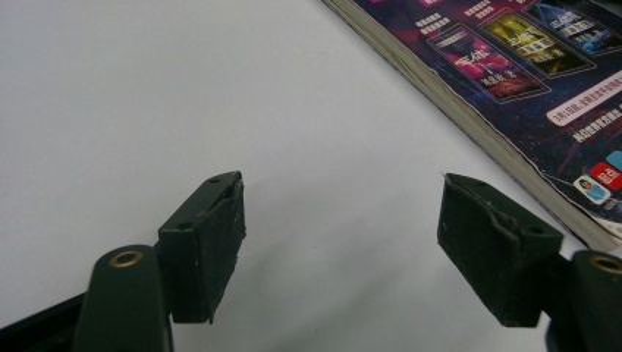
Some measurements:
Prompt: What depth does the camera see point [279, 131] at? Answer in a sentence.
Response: The camera is 152 mm from point [279, 131].

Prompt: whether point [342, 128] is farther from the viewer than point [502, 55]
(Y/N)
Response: N.

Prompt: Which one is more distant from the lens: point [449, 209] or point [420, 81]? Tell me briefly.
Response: point [420, 81]

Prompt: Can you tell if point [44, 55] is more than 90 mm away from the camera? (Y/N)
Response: Y.

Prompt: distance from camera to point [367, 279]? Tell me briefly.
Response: 118 mm.

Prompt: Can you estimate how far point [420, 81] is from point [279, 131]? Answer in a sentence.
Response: It comes to 84 mm.

